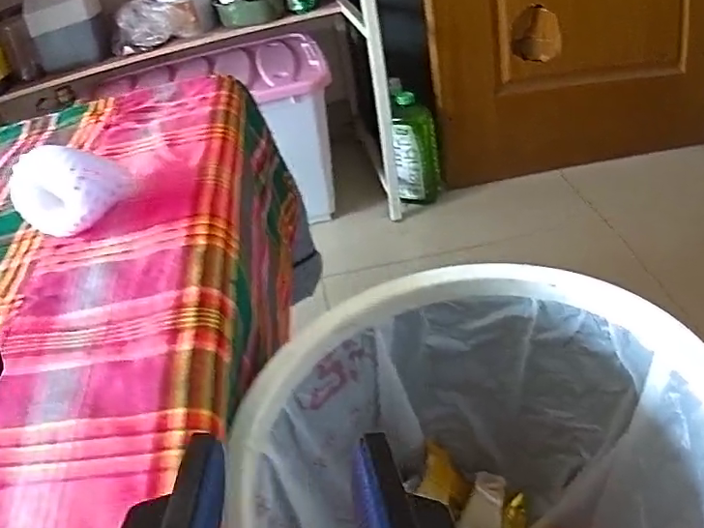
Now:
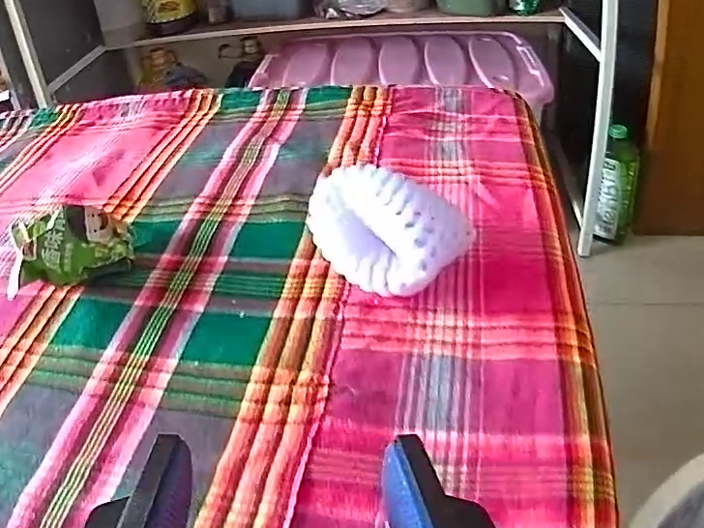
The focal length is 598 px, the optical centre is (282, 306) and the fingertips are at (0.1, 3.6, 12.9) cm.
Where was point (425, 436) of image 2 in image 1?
[77, 314]
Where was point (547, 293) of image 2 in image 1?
[190, 205]
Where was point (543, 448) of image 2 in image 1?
[160, 302]
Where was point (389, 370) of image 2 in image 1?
[62, 280]
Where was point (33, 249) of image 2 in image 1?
out of view
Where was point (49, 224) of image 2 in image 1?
out of view
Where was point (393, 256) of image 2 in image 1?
[67, 206]
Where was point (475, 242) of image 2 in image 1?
[145, 186]
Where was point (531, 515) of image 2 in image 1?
[143, 346]
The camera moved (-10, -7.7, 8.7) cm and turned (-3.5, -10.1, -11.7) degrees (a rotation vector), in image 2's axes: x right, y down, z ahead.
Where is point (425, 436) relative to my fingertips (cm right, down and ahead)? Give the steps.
Same point in image 1: (77, 314)
Lens distortion: too large to triangulate
Depth ≈ 21.3 cm
Right of the camera ≈ 5.3 cm
Down from the camera ≈ 4.8 cm
Offset = (right, down, depth) − fingertips = (5.3, 4.8, 21.3) − (0.1, 3.6, 12.9) = (5.2, 1.2, 8.4) cm
If I closed now, would that point be between the fingertips? no
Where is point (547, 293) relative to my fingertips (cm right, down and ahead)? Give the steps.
Same point in image 1: (190, 205)
Lens distortion: too large to triangulate
Depth ≈ 25.5 cm
Right of the camera ≈ 12.2 cm
Down from the camera ≈ -0.6 cm
Offset = (right, down, depth) − fingertips = (12.2, -0.6, 25.5) − (0.1, 3.6, 12.9) = (12.1, -4.2, 12.6) cm
If I closed now, would that point be between the fingertips? no
